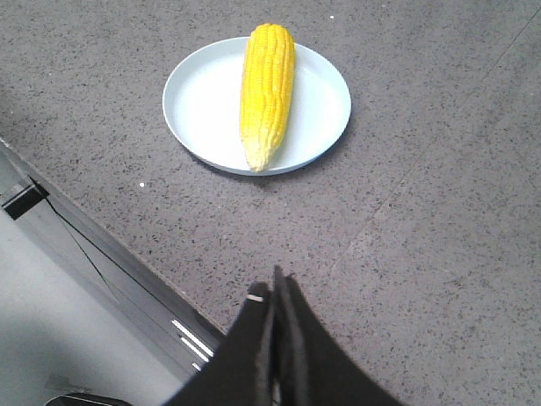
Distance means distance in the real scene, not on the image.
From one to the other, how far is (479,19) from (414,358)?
43.8 cm

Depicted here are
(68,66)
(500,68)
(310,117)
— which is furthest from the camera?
(500,68)

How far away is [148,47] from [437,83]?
32.3 centimetres

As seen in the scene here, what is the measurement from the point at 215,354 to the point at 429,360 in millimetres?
278

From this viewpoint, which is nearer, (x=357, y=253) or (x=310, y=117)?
(x=357, y=253)

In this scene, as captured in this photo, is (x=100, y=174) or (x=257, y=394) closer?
(x=257, y=394)

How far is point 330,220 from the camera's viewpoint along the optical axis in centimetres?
37.3

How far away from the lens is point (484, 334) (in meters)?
0.33

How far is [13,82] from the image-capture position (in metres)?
0.45

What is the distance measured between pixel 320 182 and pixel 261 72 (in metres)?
0.12

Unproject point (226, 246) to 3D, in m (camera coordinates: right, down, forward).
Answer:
(-0.036, 0.036, 0.356)

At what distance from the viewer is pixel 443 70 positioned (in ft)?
1.60

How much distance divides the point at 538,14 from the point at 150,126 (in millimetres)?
508

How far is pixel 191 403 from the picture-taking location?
6.5cm

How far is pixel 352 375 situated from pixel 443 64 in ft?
1.62

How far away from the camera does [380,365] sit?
31.1 cm

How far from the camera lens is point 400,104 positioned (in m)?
0.46

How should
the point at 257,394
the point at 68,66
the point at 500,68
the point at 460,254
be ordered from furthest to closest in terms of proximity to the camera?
1. the point at 500,68
2. the point at 68,66
3. the point at 460,254
4. the point at 257,394

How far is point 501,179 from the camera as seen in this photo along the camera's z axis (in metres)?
0.41

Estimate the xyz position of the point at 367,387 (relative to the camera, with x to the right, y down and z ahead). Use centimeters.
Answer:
(1.5, 2.9, 6.8)

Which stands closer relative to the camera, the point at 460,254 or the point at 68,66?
the point at 460,254

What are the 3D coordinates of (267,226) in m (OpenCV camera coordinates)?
(-0.003, 0.020, 0.368)

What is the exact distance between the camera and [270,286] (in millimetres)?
338
